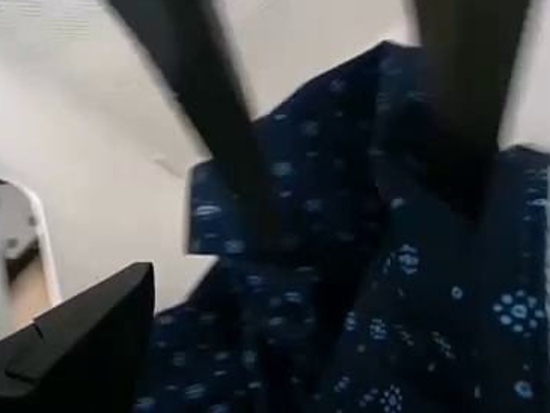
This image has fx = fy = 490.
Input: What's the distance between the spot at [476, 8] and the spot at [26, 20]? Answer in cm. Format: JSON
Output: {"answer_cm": 23.5}
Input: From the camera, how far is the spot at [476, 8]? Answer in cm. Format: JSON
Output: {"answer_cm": 7.6}
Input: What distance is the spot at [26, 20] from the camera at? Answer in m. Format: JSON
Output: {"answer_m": 0.237}
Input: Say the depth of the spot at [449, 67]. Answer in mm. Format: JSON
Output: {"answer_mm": 85}
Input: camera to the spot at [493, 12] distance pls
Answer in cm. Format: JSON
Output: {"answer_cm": 7.4}
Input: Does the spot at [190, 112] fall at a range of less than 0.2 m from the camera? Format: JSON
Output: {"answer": true}
